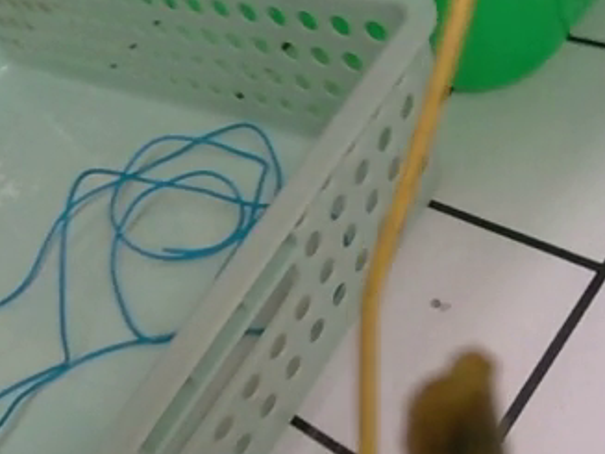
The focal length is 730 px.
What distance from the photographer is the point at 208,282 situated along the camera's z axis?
0.984ft

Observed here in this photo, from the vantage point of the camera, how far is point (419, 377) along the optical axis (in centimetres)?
24.3

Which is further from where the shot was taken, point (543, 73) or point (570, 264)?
point (543, 73)

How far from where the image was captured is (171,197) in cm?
33.9

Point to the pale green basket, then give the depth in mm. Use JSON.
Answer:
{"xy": [296, 19], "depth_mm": 273}

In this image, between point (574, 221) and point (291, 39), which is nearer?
point (574, 221)

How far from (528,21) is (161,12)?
151 millimetres

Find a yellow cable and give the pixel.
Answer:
(370, 315)

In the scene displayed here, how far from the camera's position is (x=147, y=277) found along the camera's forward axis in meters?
0.314

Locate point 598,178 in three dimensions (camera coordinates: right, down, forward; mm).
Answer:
(109, -17, 267)

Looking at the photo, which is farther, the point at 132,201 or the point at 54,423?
the point at 132,201

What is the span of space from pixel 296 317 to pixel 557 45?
0.163m

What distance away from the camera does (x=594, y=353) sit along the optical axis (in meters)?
0.227

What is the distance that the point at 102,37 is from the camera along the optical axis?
375 mm

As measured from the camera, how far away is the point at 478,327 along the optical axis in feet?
0.812

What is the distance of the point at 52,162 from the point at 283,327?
21.7cm

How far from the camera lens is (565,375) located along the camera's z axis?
22.6 centimetres

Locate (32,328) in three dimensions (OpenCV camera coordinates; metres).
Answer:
(-0.118, 0.045, 0.320)

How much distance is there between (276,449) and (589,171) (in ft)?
0.500
